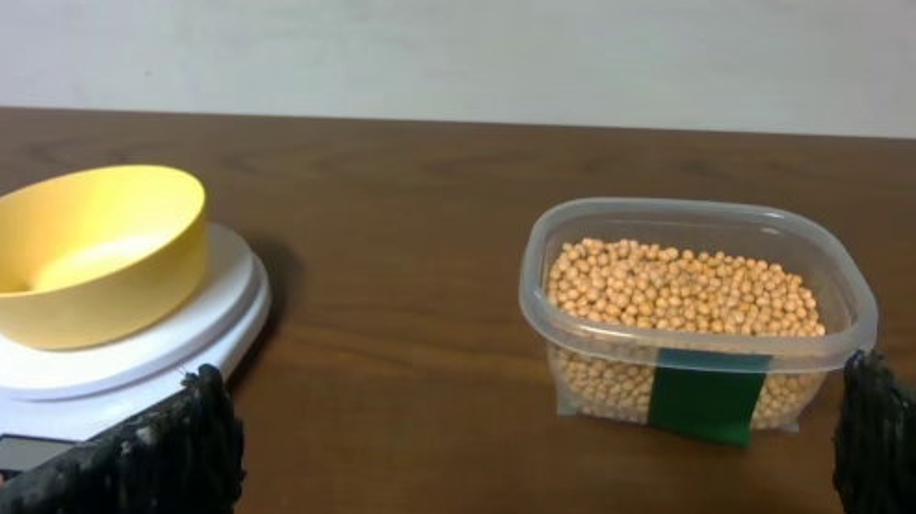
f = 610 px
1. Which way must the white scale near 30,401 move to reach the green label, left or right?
right
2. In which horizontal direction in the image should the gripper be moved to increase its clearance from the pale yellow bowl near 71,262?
right
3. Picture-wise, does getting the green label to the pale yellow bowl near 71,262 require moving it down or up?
up
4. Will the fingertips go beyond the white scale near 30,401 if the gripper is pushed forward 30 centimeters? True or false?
True
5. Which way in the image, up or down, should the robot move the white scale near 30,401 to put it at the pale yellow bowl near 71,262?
up
